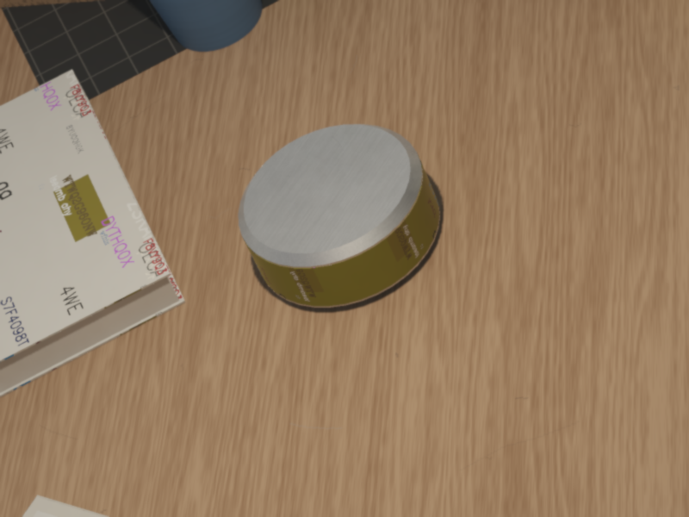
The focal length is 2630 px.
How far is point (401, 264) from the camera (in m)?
1.138
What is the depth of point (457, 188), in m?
1.176
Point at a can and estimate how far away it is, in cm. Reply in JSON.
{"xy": [339, 215], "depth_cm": 113.6}
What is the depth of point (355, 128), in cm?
117.1
